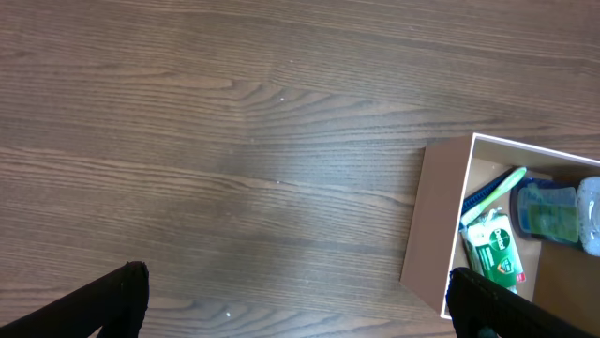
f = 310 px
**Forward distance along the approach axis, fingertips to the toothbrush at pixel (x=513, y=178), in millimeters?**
That'd be 278 mm.

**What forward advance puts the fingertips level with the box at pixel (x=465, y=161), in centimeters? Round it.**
21 cm from the fingertips.

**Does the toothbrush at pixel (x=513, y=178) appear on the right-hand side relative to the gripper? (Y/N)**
Y

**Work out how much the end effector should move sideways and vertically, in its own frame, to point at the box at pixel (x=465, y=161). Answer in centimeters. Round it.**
Move the gripper 17 cm right and 6 cm down.

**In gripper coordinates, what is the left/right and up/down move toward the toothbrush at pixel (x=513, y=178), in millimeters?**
It's 276 mm right and 111 mm down.

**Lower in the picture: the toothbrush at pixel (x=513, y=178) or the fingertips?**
In the picture, the fingertips appear lower than the toothbrush at pixel (x=513, y=178).

